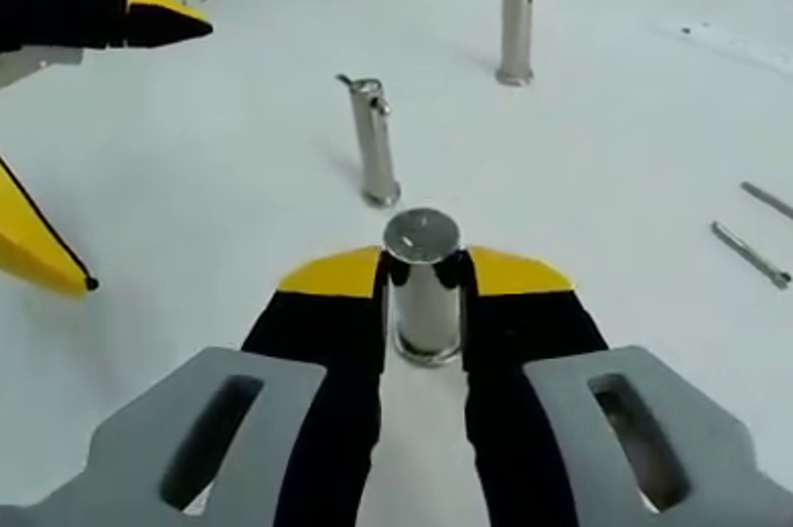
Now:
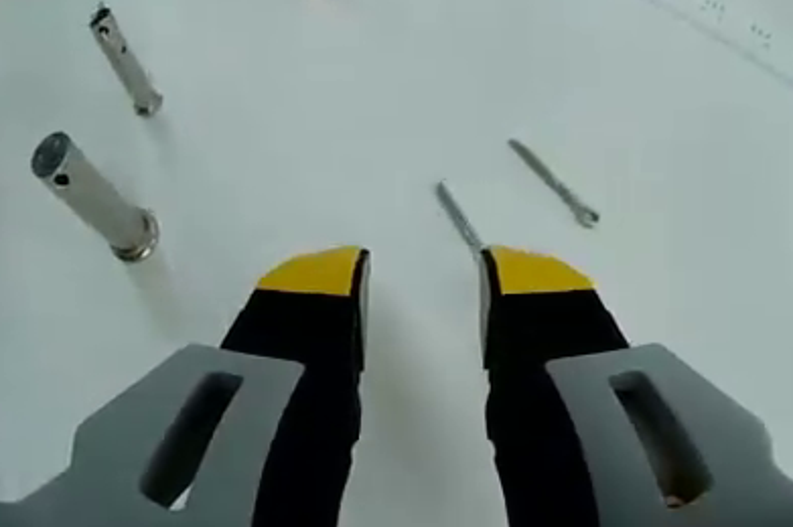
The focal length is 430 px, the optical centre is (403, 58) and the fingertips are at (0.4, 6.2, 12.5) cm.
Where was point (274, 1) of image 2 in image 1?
[479, 91]
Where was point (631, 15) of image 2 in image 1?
[765, 84]
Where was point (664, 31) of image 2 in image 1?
[790, 92]
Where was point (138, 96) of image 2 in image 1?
[378, 183]
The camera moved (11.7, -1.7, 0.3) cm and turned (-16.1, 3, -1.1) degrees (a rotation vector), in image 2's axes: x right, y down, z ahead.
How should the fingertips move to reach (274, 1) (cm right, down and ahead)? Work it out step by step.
Same point in image 1: (479, 91)
Lens distortion: small
With the camera's turn undone = (479, 91) rotated by (16.1, -3, 1.1) degrees = (457, -30)
Disparity in x = 457 − 274 = 183 px
Pixels from centre = 457 − 403 = 54 px
Depth = (focal length × move right − pixels from centre × move ahead) ÷ disparity = (430 × 11.7 − 54 × 0.3) ÷ 183 = (5031 − 16.2) ÷ 183 = 5014.8 ÷ 183 = 27.4 cm
Right of the camera ≈ -8.5 cm
Down from the camera ≈ -3.8 cm
Offset = (right, down, depth) − fingertips = (-8.5, -3.8, 27.4) − (0.4, 6.2, 12.5) = (-8.9, -10.0, 14.9) cm
If I closed now, would that point be between the fingertips? no
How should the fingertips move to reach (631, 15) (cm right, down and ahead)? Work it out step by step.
Same point in image 1: (765, 84)
Lens distortion: too large to triangulate
Depth ≈ 25.2 cm
Right of the camera ≈ 14.9 cm
Down from the camera ≈ -2.8 cm
Offset = (right, down, depth) − fingertips = (14.9, -2.8, 25.2) − (0.4, 6.2, 12.5) = (14.5, -9.0, 12.7) cm
If I closed now, would that point be between the fingertips? no
